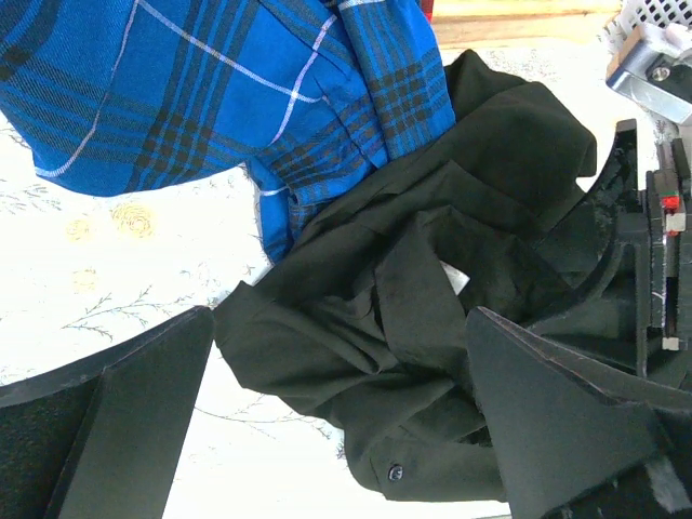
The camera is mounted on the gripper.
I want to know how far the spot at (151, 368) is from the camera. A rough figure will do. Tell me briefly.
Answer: The spot at (151, 368) is at a depth of 0.10 metres.
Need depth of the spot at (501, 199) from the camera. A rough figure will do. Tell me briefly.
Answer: The depth at the spot at (501, 199) is 0.31 metres.
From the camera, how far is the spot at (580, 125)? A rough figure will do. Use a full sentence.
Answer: The distance from the camera to the spot at (580, 125) comes out to 0.33 metres.
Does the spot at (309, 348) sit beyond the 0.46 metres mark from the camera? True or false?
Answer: False
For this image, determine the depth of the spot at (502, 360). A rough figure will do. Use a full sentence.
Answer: From the viewpoint of this photo, the spot at (502, 360) is 0.12 metres away.
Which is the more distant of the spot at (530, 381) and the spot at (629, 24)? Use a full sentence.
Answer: In this photo, of the spot at (530, 381) and the spot at (629, 24), the more distant one is the spot at (629, 24).
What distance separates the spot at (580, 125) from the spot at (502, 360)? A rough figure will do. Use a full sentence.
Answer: The real-world distance between the spot at (580, 125) and the spot at (502, 360) is approximately 0.28 metres.
